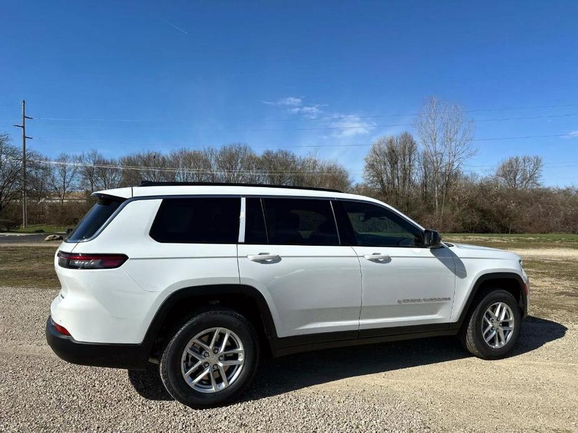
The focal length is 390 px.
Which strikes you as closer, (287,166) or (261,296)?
(261,296)

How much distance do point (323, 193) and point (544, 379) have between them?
2.91m

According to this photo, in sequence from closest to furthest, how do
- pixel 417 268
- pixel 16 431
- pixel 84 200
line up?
1. pixel 16 431
2. pixel 417 268
3. pixel 84 200

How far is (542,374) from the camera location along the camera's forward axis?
4078 millimetres

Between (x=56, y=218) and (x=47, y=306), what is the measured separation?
50.4 m

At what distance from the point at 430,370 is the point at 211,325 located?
2417 millimetres

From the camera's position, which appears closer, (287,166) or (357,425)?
(357,425)

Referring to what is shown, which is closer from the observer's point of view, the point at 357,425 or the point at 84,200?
the point at 357,425

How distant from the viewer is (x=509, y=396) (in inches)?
140

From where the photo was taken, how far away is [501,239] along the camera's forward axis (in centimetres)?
2955

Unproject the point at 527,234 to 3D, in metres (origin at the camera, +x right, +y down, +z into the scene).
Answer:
(22.44, 1.67, 36.75)

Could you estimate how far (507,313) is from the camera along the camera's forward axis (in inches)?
180

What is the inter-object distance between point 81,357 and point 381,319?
2698 mm

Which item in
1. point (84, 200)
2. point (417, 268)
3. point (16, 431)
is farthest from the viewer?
point (84, 200)

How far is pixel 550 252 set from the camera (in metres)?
18.6

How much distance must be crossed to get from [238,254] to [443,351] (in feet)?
9.77

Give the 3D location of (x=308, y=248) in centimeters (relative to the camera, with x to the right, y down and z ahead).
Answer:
(18, 30, 367)

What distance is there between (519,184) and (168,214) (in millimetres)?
52033

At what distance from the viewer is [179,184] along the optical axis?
372 centimetres

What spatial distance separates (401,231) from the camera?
14.0 ft

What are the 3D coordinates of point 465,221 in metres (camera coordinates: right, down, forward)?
(18.97, 0.50, 41.94)

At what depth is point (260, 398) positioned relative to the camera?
349 centimetres

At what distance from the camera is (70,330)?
311 cm
